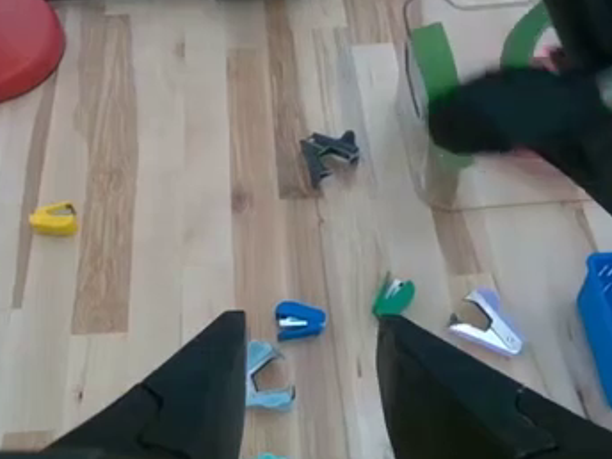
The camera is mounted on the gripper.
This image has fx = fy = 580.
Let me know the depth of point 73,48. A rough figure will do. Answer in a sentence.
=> Its depth is about 61 centimetres.
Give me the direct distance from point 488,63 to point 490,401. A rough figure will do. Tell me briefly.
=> Close to 59 centimetres.
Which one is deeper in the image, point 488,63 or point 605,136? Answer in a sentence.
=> Point 488,63 is the more distant one.
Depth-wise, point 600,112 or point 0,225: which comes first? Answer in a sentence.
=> That's point 600,112.
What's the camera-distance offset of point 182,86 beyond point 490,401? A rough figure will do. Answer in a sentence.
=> Point 182,86 is 52 centimetres farther back.
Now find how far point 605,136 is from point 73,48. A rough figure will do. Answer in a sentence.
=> I'd say 54 centimetres.
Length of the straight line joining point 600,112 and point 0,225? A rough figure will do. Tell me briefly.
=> 47 centimetres
